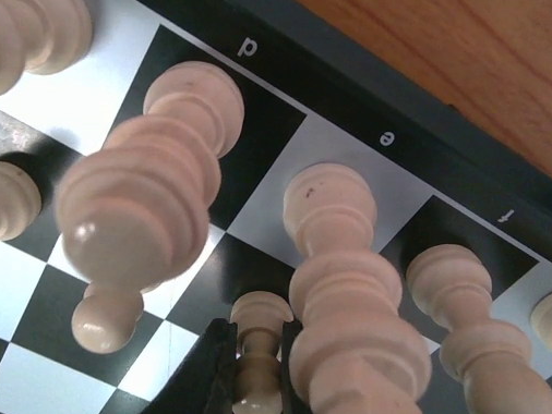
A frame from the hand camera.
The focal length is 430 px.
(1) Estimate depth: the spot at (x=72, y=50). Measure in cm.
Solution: about 7.0 cm
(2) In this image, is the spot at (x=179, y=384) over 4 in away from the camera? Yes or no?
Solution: no
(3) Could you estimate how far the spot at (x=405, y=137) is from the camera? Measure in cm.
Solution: about 8.4 cm
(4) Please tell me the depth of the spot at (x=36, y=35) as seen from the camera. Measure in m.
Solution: about 0.060 m
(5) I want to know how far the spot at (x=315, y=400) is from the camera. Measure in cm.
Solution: about 4.7 cm
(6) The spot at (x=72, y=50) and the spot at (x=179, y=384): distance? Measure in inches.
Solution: about 2.2 in
